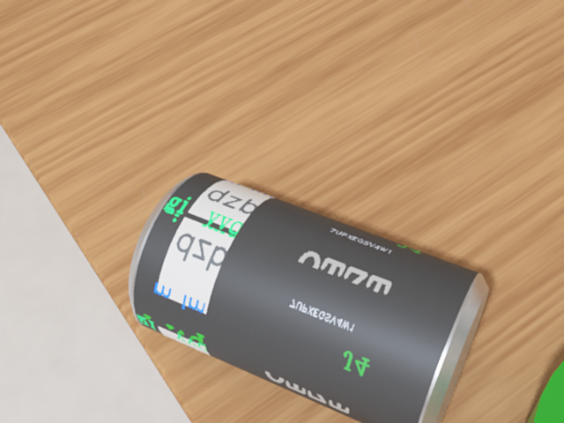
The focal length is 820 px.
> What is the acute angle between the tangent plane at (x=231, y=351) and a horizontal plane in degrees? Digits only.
77
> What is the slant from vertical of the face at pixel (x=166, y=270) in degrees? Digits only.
54
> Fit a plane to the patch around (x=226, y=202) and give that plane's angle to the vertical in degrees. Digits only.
68
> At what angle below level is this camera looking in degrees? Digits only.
57
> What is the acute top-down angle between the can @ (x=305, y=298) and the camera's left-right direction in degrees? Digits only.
26
